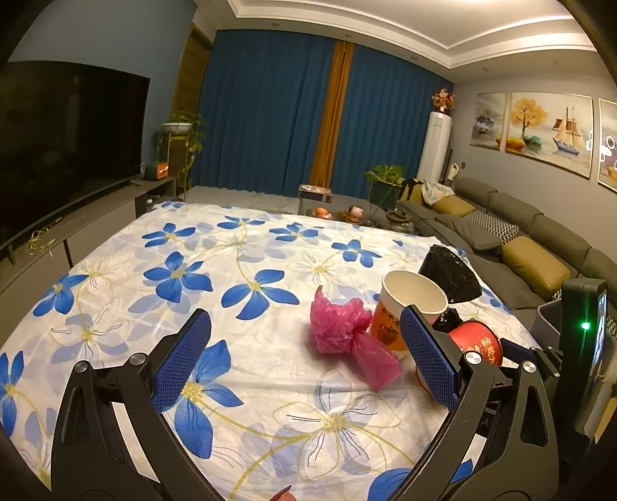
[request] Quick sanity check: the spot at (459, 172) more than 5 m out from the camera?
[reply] No
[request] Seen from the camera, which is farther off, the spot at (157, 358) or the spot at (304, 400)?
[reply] The spot at (304, 400)
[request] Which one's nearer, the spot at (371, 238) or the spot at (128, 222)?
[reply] The spot at (371, 238)
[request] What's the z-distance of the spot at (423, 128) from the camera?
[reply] 2.90 m
